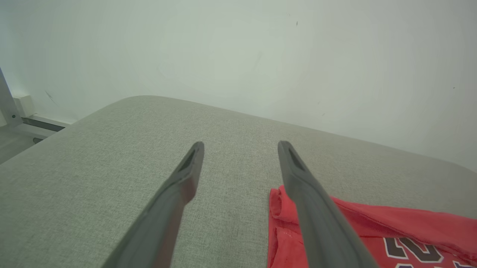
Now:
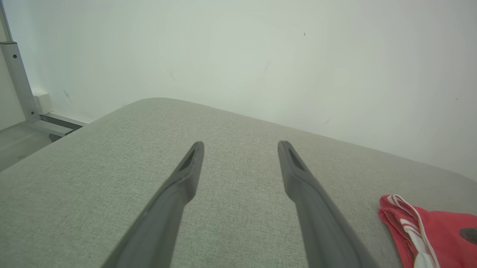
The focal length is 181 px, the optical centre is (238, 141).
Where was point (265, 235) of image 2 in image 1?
[258, 248]
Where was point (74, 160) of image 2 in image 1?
[45, 170]
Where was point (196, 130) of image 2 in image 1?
[183, 130]
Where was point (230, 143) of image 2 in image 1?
[220, 143]
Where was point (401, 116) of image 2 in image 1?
[398, 107]
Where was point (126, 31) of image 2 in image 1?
[107, 25]
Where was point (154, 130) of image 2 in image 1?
[136, 132]
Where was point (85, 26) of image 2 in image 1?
[63, 22]
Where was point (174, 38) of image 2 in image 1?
[158, 30]
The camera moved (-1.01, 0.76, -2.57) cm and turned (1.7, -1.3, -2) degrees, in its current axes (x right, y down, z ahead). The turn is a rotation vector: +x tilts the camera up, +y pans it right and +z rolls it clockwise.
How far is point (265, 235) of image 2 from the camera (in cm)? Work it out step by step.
Match in image 1: (258, 248)
Lens distortion: small
Corrected for the turn = (258, 248) rotated by (-1.7, 1.3, 2) degrees = (259, 256)
Parallax in y = 256 - 235 = 21 px
Pixels from centre = 256 - 141 = 115 px
Depth = (focal length · move down - pixels from centre · move ahead) / parallax = (181 · 0.76 - 115 · (-2.57)) / 21 = (137.56 - (-295.55)) / 21 = 433.11 / 21 = 20.6 cm
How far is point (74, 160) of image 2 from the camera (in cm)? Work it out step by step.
Match in image 1: (45, 170)
Lens distortion: too large to triangulate
Estimated depth ≈ 24.9 cm
